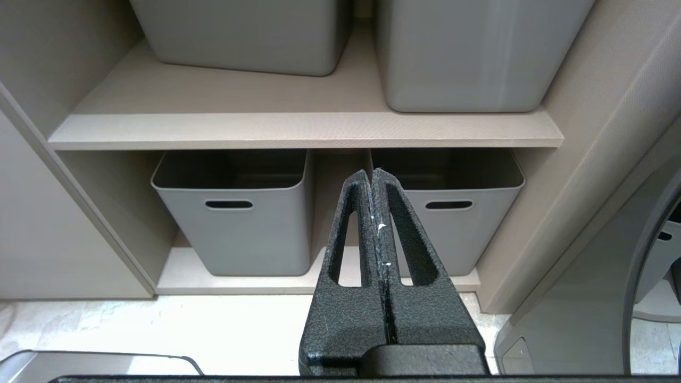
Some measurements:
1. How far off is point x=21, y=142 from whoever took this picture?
44.7 cm.
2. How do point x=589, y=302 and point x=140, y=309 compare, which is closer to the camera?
Point x=589, y=302.
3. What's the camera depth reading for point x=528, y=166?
58.0 cm.
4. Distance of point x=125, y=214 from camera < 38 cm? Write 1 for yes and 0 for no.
0
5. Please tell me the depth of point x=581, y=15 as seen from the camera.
40.9 cm.
